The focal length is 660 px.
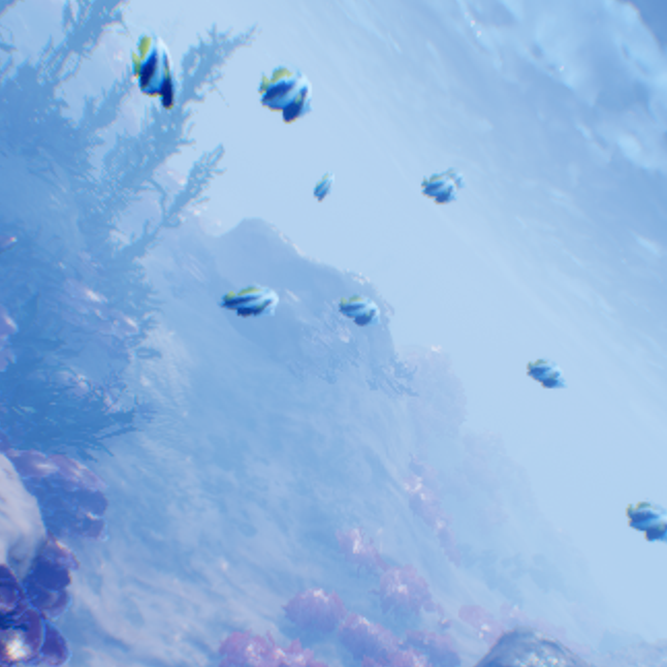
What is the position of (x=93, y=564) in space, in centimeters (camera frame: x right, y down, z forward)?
(-412, 405, 1107)

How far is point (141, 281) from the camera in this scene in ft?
67.7

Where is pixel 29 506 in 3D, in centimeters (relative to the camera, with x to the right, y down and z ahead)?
(-349, 205, 753)

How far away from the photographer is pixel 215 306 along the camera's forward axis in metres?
22.6

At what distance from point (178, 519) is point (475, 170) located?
28.6 metres

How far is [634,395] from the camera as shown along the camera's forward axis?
5407 cm

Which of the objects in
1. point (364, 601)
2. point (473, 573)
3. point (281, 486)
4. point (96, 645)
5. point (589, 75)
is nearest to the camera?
point (96, 645)

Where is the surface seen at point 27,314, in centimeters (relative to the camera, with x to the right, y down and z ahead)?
(-573, -22, 1286)

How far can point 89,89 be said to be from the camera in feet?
84.5

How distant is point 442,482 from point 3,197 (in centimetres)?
2087

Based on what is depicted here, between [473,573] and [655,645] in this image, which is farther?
[473,573]

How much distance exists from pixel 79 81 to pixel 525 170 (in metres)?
18.0

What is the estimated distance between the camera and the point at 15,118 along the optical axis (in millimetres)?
14114

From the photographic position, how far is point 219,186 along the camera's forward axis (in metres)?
74.6

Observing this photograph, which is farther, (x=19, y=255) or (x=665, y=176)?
(x=665, y=176)

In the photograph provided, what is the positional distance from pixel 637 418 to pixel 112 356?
6073 cm

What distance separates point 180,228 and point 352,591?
1680cm

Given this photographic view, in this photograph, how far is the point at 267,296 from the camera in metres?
6.84

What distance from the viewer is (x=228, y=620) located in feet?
40.1

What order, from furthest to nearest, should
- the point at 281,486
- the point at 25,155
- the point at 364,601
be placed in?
the point at 281,486
the point at 364,601
the point at 25,155

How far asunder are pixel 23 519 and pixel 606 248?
89.3ft

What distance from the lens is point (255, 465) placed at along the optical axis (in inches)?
674

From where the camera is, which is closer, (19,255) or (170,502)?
(19,255)
